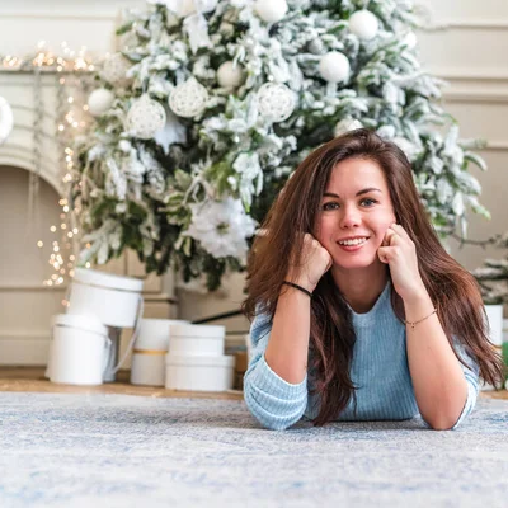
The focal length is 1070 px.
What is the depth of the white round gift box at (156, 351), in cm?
310.7
